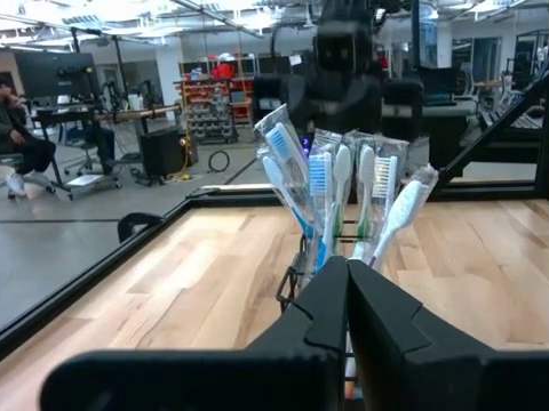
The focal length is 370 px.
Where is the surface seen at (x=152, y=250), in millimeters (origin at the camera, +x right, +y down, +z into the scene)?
(-198, 75, 631)

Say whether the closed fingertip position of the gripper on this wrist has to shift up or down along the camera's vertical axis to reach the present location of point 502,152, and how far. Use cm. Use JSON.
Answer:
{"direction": "up", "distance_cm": 13.9}

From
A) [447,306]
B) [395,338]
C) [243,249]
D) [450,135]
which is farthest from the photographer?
[450,135]

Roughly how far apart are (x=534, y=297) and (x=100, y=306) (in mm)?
530

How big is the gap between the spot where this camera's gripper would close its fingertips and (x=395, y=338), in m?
0.047

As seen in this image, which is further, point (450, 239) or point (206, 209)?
point (206, 209)

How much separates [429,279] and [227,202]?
1.521 feet

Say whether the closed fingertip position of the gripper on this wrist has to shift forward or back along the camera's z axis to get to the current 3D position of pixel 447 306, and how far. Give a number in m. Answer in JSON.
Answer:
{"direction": "forward", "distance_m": 0.293}

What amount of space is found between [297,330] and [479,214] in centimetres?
66.5

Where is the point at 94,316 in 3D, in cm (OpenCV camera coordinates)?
(-21.9, 13.7, 47.5)

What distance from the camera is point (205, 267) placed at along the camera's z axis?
55.5cm

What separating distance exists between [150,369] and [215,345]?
0.384 m

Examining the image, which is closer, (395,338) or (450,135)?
(395,338)

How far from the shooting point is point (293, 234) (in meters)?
0.627

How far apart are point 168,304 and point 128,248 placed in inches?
6.93

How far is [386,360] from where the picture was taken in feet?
0.214

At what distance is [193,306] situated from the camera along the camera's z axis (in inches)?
18.47

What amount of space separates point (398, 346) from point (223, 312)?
16.33 inches

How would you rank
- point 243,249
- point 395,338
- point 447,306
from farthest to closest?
1. point 243,249
2. point 447,306
3. point 395,338

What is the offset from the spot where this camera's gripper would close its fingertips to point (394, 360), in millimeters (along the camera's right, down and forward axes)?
(-1, 6, -47)

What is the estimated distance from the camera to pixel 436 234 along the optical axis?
1.856 feet

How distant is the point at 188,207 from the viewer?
800 millimetres

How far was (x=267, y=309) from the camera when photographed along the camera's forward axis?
445 mm

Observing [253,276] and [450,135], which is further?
[450,135]

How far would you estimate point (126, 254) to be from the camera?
0.608m

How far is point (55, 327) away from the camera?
0.462 meters

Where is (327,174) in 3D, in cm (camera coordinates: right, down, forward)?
(3.5, -2.1, 24.1)
